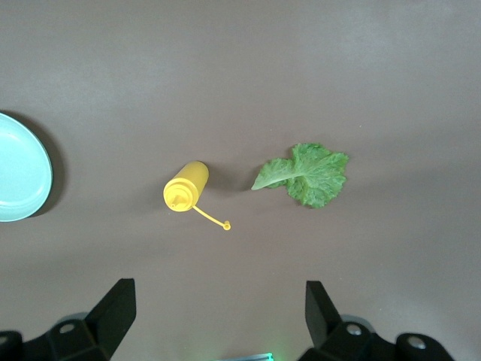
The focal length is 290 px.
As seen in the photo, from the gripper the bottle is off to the left.
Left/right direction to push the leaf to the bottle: left.
